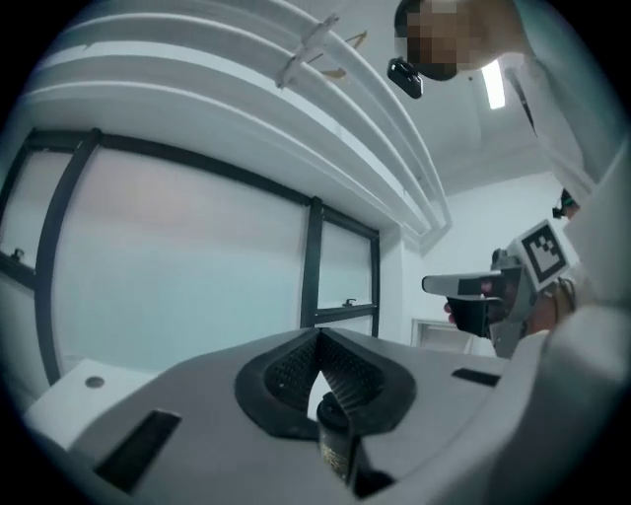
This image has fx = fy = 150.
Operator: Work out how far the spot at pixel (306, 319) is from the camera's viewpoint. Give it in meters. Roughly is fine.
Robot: ~0.99 m.
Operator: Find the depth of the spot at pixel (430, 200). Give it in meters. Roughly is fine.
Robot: ~2.05 m.
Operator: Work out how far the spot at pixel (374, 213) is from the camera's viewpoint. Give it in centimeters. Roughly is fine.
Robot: ~134 cm.
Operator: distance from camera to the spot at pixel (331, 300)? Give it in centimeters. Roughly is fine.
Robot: ~122 cm.
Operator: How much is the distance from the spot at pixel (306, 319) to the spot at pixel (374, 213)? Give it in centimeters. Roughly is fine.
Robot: ~111 cm.
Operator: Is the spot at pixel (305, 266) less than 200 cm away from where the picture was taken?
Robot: Yes.
